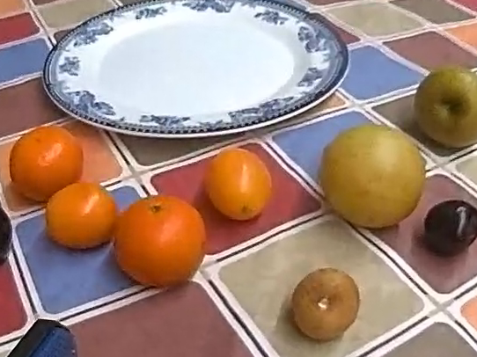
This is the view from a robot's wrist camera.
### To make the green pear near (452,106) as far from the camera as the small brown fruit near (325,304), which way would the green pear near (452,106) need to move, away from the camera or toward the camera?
toward the camera

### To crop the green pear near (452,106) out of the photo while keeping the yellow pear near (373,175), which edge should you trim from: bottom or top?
top

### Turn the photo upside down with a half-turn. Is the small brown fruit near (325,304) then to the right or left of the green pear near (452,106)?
right

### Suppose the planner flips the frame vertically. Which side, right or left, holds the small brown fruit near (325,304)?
right

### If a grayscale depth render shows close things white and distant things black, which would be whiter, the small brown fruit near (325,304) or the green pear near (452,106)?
the small brown fruit

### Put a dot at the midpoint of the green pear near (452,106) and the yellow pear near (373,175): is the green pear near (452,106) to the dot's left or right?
right

